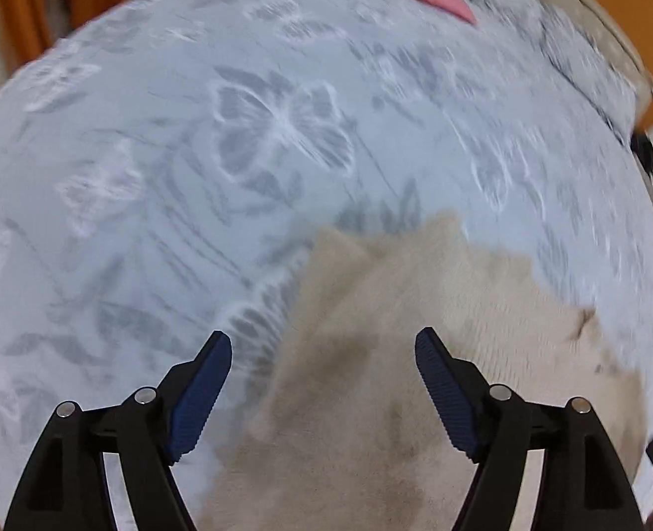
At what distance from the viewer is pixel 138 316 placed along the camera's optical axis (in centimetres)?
14.8

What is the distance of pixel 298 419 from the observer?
153 millimetres

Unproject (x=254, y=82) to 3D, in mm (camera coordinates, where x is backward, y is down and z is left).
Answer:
(-232, -162, 64)

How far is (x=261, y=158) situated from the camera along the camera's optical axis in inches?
8.10

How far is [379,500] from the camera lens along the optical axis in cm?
14.4

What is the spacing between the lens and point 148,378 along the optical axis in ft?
0.456

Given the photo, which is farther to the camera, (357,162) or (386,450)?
(357,162)

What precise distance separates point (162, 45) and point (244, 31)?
3.72 inches

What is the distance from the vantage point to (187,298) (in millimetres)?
161

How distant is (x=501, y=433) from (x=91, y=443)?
4.24 inches

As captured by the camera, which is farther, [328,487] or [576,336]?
[576,336]

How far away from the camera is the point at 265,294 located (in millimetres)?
175

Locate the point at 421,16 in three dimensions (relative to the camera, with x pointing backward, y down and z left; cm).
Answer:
(-43.9, -49.5, -19.5)

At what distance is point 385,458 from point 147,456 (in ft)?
0.483

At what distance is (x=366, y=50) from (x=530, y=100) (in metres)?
0.396

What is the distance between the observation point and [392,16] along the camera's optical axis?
386 mm

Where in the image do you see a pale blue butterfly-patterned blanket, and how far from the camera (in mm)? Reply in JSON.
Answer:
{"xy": [173, 175], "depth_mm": 182}

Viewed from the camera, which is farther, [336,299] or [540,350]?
[540,350]

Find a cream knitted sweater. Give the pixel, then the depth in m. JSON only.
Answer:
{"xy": [389, 358], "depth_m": 0.175}
